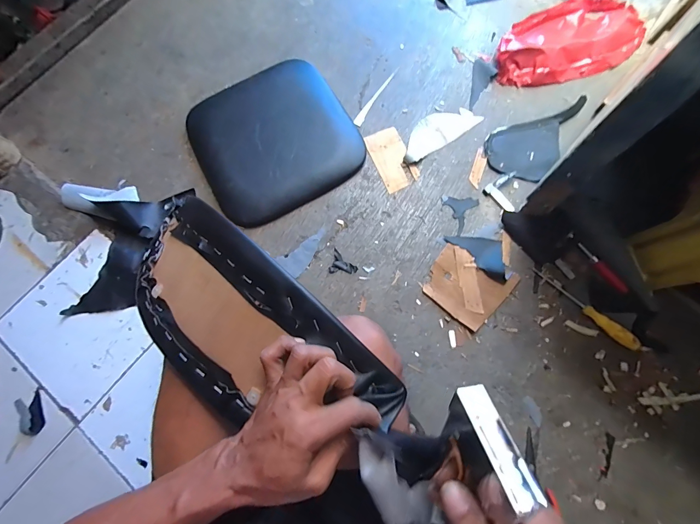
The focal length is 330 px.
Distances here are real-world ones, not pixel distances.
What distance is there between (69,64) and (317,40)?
0.676m

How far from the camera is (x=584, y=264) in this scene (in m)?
0.682

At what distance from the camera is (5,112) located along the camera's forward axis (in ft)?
2.826

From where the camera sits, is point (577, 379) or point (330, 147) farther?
point (330, 147)

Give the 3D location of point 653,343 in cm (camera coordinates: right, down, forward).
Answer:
(57.0, 15.2, 63.1)

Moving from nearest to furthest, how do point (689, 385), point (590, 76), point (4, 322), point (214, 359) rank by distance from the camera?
point (214, 359) < point (689, 385) < point (4, 322) < point (590, 76)

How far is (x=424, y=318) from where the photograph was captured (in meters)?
0.682

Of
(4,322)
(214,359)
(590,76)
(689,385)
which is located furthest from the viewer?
(590,76)

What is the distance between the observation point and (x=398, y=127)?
79.7 centimetres

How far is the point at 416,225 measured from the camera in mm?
736

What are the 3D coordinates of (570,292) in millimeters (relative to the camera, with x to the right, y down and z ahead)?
(444, 61, 677)

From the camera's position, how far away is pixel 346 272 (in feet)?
2.351

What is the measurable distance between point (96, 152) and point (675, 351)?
1.323 meters

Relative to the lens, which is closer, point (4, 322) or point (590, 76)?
point (4, 322)

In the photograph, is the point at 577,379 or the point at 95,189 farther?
the point at 95,189

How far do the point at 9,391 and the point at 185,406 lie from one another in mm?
591

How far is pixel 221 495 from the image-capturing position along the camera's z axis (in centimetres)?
27.0

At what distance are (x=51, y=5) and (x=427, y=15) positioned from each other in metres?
1.038

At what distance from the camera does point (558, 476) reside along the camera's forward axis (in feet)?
1.986

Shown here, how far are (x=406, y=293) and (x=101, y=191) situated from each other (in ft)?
2.432

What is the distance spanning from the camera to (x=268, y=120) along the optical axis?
0.770 m

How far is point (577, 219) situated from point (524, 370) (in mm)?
325

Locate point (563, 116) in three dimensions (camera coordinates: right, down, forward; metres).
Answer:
(0.491, -0.336, 0.767)
